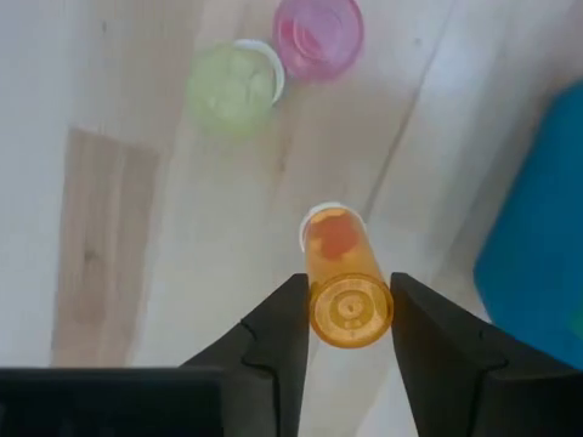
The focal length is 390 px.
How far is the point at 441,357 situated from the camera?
71 millimetres

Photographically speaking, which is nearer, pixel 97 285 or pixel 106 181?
pixel 106 181

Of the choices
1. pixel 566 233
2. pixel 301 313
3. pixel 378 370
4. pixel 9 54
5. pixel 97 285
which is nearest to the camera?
pixel 301 313

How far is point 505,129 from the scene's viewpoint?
0.164 m

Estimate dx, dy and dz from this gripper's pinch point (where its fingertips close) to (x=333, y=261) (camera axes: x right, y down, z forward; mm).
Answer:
(-5, -8, -1)

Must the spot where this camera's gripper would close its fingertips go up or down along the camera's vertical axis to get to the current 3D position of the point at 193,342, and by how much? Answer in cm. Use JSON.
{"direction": "down", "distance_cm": 4.5}

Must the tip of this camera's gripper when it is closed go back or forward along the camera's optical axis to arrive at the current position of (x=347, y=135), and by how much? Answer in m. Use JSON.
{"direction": "forward", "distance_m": 0.057}

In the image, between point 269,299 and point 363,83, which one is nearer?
point 269,299

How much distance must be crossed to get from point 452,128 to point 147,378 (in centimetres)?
16.0

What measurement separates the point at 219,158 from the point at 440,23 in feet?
0.337

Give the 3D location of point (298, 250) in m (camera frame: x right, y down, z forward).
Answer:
(0.003, 0.015, 0.187)

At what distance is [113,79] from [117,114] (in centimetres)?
1.3

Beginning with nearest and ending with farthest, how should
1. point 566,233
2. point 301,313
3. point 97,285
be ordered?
1. point 301,313
2. point 566,233
3. point 97,285

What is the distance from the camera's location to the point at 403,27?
0.490 feet

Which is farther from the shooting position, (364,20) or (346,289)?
(364,20)

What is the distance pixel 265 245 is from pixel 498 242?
4.18 inches

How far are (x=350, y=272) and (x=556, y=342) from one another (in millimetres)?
86

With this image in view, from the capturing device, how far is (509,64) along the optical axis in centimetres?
15.4

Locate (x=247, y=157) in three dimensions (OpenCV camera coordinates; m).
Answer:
(-0.018, -0.026, 0.169)

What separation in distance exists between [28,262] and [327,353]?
0.151m

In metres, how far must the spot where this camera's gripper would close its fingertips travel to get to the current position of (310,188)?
0.074

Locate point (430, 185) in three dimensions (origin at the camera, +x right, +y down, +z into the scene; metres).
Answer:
(0.062, -0.015, 0.174)

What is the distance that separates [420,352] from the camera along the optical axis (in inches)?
3.17

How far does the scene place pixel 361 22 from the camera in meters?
0.149

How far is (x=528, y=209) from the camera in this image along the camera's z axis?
0.155 metres

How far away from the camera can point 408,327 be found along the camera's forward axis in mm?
87

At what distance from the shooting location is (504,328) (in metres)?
0.153
